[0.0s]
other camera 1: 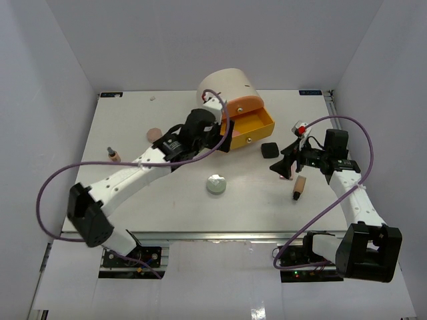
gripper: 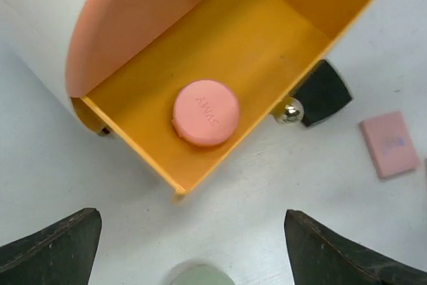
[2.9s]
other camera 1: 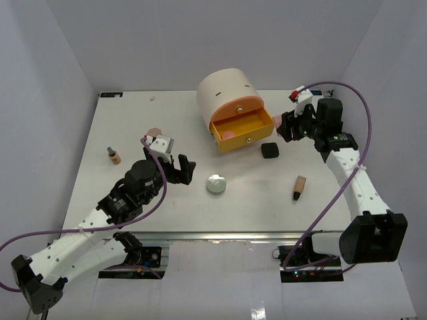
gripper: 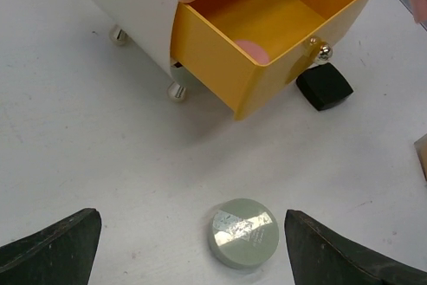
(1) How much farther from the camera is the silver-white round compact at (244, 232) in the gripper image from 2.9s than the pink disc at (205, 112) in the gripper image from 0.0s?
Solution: 9.8 cm
